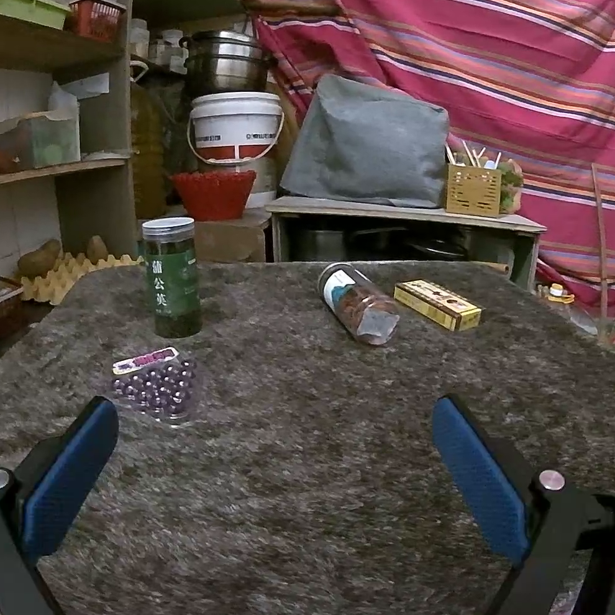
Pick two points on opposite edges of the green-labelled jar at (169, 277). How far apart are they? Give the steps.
Actual size ≈ 5.9 cm
Edge pixels: (145, 279), (197, 276)
Apparent size = √((197 - 145)² + (279 - 276)²) = 52 px
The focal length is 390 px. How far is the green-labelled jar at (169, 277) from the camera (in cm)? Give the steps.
Distance from the camera = focal length × actual size / apparent size = 390 × 5.9 / 52 = 44.2 cm
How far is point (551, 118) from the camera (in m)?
1.040
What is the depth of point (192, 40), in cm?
102.3
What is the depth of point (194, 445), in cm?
25.6
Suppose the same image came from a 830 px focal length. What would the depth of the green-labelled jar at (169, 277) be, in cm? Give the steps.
Distance from the camera = focal length × actual size / apparent size = 830 × 5.9 / 52 = 94.2 cm
